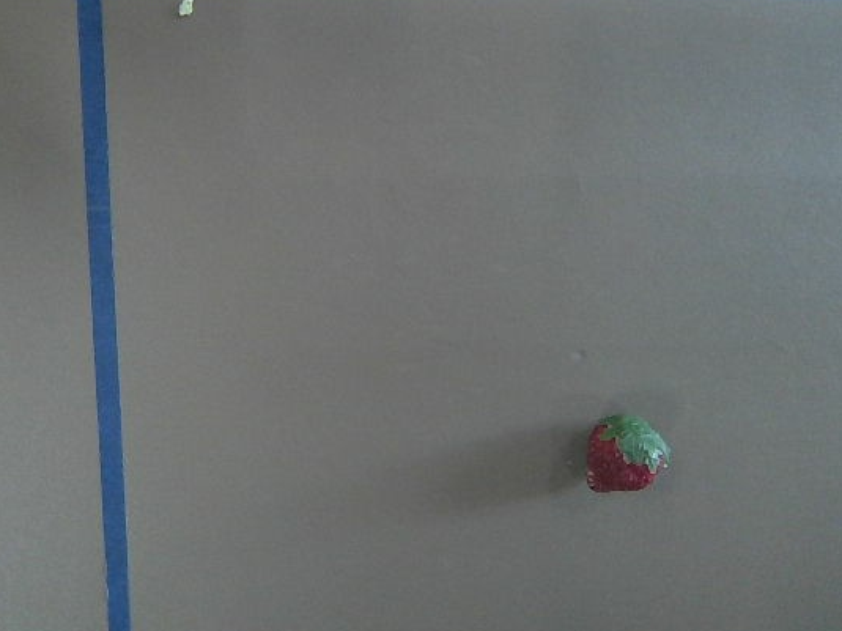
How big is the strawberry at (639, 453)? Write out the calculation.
Actual span ~ 3.3 cm
Endpoints: (587, 453), (669, 453)
Apparent span = 669 - 587 = 82 px
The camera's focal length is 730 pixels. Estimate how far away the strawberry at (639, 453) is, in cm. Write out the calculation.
Depth = focal length * actual span / apparent span = 730 * 3.3 / 82 = 29.4 cm
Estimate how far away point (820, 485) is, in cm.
33.9
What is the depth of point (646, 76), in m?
0.31
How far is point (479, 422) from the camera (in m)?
0.32
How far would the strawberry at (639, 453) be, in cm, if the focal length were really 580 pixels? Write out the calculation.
Depth = focal length * actual span / apparent span = 580 * 3.3 / 82 = 23.3 cm
